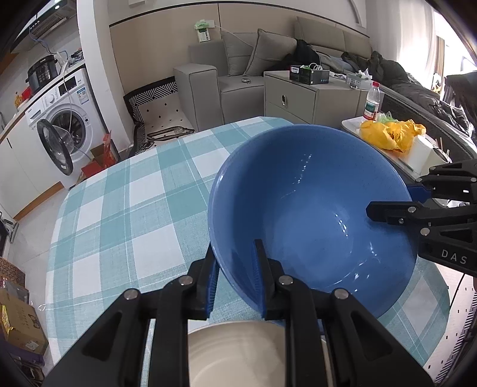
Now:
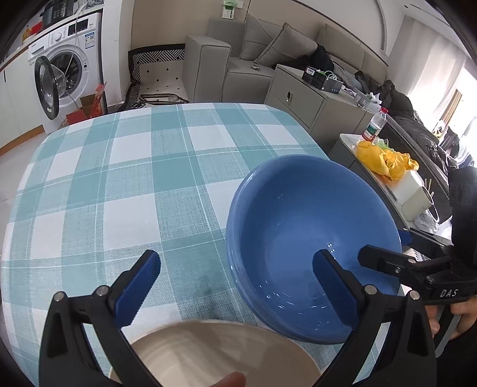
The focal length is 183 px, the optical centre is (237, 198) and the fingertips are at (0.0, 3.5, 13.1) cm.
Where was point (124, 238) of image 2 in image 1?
[152, 266]
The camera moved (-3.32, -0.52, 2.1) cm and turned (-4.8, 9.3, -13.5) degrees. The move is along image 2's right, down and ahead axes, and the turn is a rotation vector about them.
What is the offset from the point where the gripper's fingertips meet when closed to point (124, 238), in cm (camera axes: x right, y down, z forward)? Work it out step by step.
Match in image 1: (152, 266)
Lens distortion: too large to triangulate
Estimated depth: about 18.4 cm
Right of the camera: about -13.4 cm
Down from the camera: about 4.8 cm
Offset = (right, down, depth) - fingertips = (-13.4, 4.8, 18.4) - (0.0, 3.5, 13.1) = (-13.4, 1.3, 5.3) cm
Would the fingertips close on that exact spot? no
